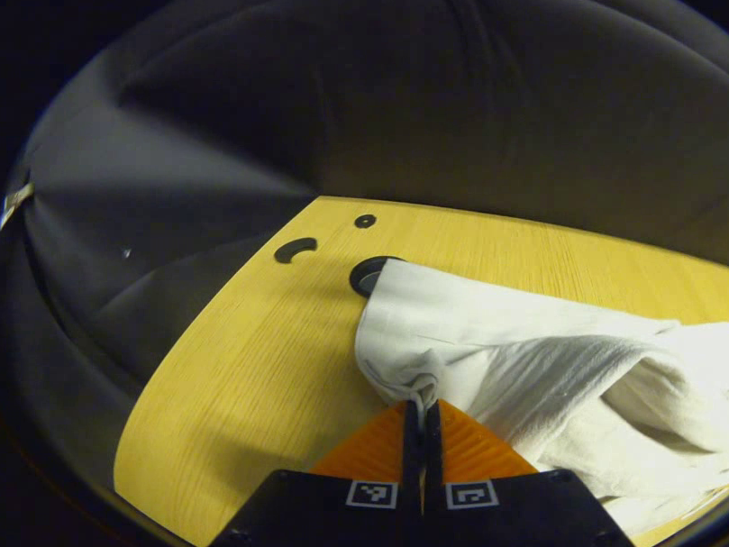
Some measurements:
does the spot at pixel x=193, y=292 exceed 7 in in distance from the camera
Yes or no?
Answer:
Yes.
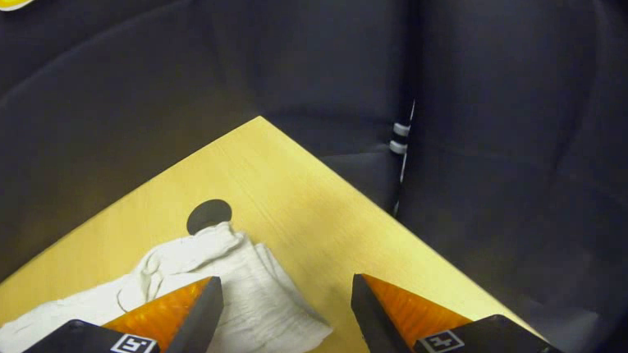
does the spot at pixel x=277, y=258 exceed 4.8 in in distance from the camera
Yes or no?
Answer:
Yes.
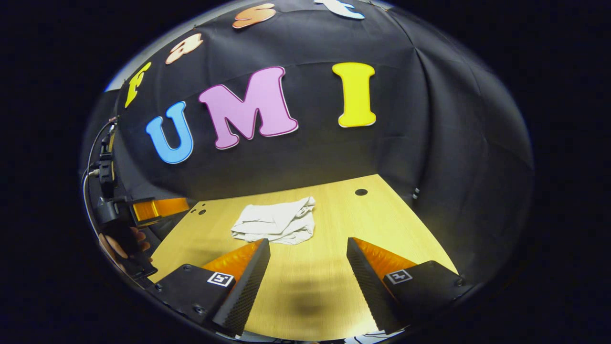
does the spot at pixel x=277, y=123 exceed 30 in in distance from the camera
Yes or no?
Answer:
No.
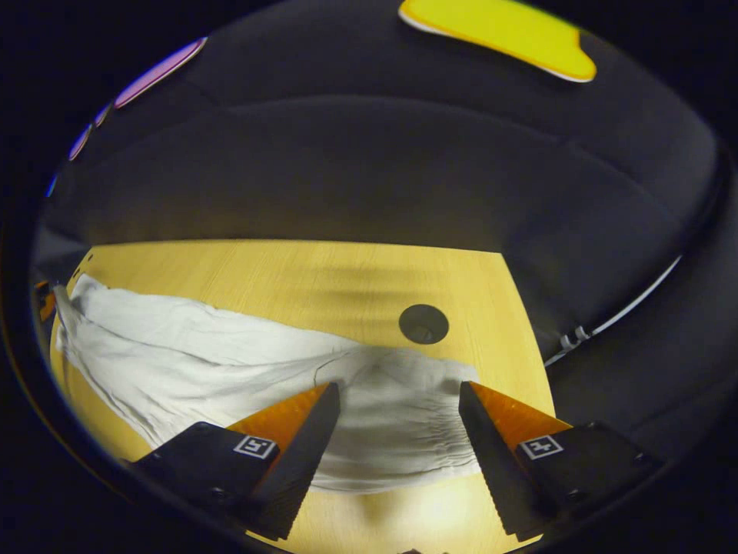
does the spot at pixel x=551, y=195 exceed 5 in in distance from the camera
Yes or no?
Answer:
Yes.
